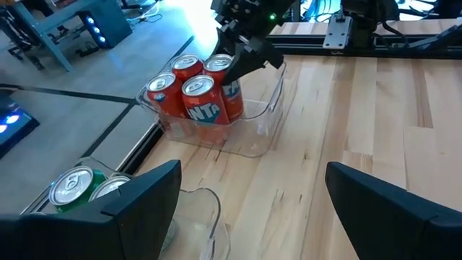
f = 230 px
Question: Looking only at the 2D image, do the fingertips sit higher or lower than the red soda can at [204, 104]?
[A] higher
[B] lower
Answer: [B] lower

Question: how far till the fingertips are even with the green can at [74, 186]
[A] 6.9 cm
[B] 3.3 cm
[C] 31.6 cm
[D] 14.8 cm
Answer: [D] 14.8 cm

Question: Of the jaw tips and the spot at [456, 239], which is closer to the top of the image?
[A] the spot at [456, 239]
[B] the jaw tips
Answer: [B] the jaw tips

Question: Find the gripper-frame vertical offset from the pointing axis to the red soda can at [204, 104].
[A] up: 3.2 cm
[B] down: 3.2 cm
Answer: [B] down: 3.2 cm

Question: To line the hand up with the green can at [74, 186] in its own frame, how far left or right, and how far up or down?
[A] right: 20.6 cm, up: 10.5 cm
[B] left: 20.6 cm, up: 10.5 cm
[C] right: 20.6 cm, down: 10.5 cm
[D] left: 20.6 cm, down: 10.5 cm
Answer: [D] left: 20.6 cm, down: 10.5 cm

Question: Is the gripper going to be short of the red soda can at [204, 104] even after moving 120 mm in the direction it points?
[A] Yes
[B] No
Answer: [A] Yes

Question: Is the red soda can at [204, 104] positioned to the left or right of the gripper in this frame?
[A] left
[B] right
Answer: [A] left

